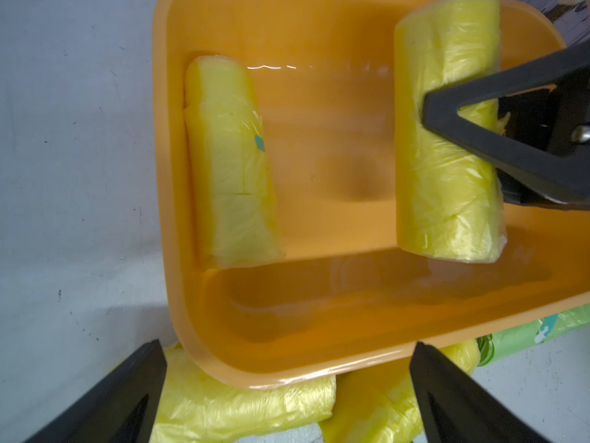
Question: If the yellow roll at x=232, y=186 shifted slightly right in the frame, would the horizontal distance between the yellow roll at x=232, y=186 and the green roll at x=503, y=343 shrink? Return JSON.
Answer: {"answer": "yes"}

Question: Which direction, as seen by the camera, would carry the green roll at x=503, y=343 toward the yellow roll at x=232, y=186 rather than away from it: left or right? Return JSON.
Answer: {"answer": "left"}

